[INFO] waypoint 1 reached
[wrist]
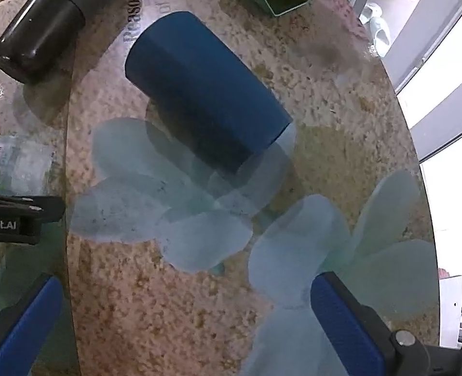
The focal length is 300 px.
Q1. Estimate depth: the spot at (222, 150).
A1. 0.197 meters

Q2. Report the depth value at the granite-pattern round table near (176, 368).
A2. 0.195 meters

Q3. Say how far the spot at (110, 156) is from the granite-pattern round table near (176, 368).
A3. 0.182 meters

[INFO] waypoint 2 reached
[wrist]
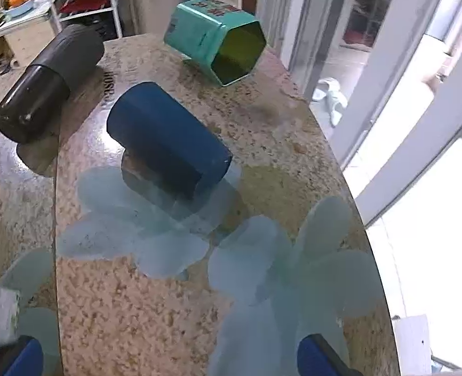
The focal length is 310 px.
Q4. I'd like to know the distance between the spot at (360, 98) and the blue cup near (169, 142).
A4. 0.679 meters

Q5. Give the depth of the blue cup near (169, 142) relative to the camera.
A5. 0.267 meters

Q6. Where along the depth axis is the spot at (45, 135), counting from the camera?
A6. 0.335 meters

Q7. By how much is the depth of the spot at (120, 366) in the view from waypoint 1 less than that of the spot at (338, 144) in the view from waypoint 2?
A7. 0.723 meters

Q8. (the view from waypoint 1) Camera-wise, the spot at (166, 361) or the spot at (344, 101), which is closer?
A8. the spot at (166, 361)

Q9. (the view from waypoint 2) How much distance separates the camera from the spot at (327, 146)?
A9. 0.366 meters

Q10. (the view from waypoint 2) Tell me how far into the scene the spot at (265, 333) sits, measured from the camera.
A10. 0.245 meters

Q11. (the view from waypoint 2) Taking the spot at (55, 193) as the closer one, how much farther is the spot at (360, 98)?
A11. 0.468 meters

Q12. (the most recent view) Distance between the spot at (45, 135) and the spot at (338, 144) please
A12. 0.818 meters

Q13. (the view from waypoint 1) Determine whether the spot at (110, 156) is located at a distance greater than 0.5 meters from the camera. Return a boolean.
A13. false

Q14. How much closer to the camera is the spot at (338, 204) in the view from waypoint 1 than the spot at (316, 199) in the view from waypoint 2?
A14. 0.092 meters

